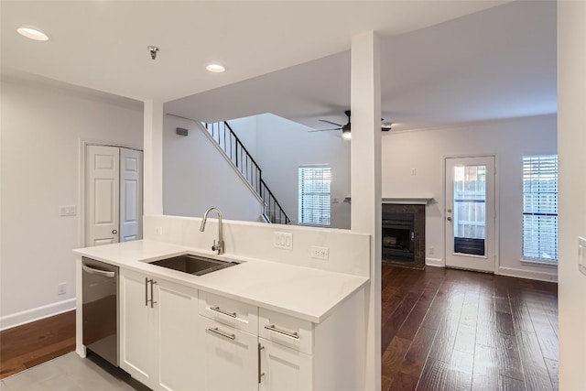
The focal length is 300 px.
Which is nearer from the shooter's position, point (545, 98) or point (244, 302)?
point (244, 302)

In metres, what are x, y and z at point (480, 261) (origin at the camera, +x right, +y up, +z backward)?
(3.25, -1.15, -5.21)

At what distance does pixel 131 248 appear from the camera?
8.61 feet

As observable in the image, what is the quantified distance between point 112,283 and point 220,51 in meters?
1.84

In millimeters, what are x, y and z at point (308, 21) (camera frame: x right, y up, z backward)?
(85, 975, -1680)

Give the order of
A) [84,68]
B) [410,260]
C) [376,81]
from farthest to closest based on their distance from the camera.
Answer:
[410,260] > [84,68] > [376,81]

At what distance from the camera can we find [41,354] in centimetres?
254

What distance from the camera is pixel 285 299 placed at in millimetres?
1425

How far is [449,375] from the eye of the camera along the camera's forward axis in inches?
89.2

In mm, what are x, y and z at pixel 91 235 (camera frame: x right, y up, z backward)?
(-2468, -493, -3666)

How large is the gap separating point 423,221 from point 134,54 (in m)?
5.21

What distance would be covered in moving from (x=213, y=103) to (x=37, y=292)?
293 cm

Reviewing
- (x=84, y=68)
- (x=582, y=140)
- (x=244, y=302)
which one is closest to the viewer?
(x=582, y=140)

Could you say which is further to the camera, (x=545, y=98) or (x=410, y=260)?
(x=410, y=260)

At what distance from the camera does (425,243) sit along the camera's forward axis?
5.63 metres

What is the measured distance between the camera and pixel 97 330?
234cm

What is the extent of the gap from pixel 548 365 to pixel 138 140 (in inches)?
196

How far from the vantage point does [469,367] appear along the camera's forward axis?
236cm

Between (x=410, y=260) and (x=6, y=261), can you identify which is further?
(x=410, y=260)

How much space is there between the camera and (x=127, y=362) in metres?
2.12

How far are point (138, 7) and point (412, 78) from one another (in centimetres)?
250

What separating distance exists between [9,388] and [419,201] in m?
5.72

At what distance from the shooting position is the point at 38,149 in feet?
10.7
